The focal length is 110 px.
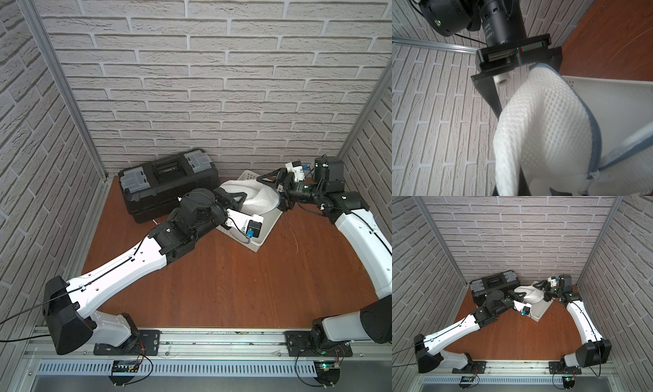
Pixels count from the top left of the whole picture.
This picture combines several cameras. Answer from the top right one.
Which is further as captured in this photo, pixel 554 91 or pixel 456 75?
pixel 456 75

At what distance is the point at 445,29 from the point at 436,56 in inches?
23.06

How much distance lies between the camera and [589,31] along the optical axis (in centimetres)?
51.2

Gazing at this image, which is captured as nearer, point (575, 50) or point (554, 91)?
point (554, 91)

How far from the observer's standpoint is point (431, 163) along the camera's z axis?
16.83 inches

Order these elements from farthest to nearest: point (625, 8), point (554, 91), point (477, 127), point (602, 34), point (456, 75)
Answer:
point (456, 75)
point (477, 127)
point (602, 34)
point (625, 8)
point (554, 91)

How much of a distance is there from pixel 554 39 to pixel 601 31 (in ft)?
0.810

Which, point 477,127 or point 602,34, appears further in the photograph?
point 477,127

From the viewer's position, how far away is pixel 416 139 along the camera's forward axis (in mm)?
438

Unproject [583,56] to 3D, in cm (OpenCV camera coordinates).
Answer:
(26.9, -17.2, 52.9)

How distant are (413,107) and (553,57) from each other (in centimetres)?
64.9

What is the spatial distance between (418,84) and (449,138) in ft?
1.024

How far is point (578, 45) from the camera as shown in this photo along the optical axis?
56.0 cm

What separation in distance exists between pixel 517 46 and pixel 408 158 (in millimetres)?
617

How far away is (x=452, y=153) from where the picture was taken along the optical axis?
1.530 feet

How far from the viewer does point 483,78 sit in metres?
0.139

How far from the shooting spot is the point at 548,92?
0.099 metres

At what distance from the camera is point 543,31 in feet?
2.006

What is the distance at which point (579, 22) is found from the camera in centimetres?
56.7

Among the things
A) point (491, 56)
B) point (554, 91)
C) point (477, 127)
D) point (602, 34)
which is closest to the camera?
point (554, 91)

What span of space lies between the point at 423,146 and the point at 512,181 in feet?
1.943

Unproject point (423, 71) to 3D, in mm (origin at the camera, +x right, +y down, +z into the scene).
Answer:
(-532, -132, 545)

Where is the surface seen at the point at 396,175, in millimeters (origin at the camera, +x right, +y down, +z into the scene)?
(-497, 285, 376)
